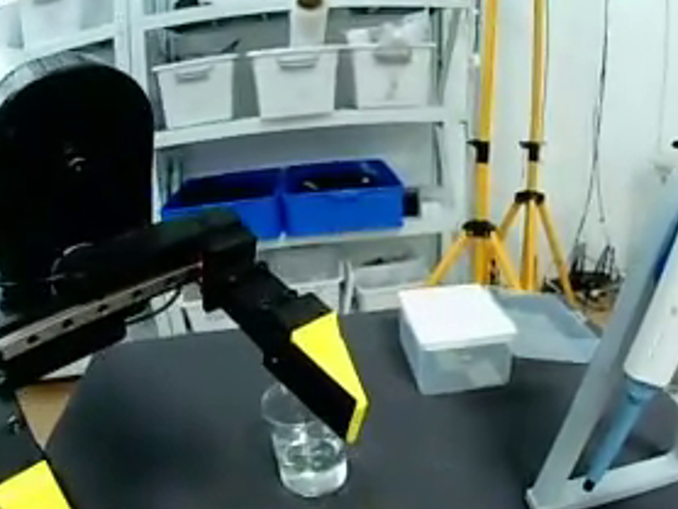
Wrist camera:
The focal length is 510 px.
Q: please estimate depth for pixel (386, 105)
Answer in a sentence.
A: The z-distance from the camera to pixel (386, 105) is 1737 mm.
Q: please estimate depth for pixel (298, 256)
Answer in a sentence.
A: The z-distance from the camera to pixel (298, 256) is 2122 mm.
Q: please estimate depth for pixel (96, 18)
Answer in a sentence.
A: The z-distance from the camera to pixel (96, 18) is 1733 mm.
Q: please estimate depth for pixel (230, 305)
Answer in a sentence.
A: The z-distance from the camera to pixel (230, 305) is 192 mm.
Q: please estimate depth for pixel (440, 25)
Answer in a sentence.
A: The z-distance from the camera to pixel (440, 25) is 2006 mm.
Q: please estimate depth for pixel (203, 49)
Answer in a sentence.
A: The z-distance from the camera to pixel (203, 49) is 1997 mm.
